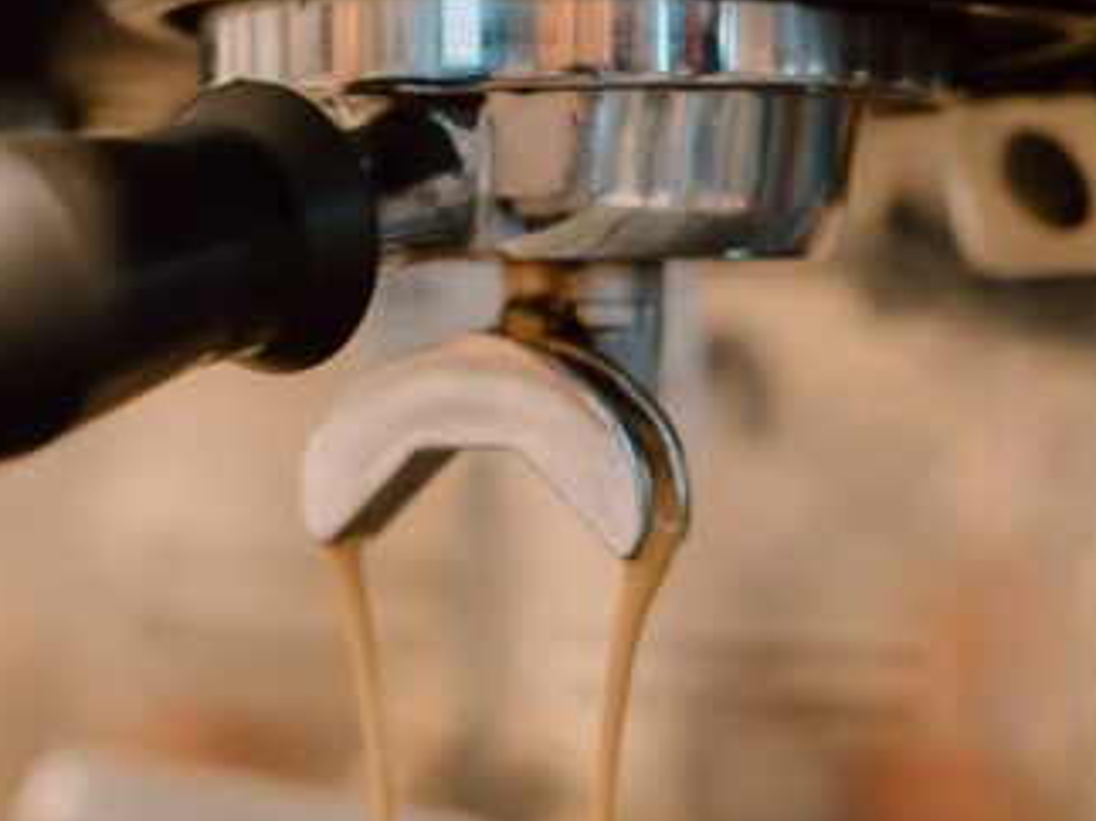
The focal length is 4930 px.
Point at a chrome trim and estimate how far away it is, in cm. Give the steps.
Pixel: (568, 39)
Edges: (201, 32), (945, 45)
Span in the image = sqrt((945 - 201)^2 + (45 - 32)^2) = 744 px
Real span ≈ 7.2 cm
Depth = focal length * real span / span in the image = 4930 * 7.2 / 744 = 47.7 cm
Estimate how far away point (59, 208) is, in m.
0.409
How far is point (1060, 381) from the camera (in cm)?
67.0
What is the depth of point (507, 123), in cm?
48.7
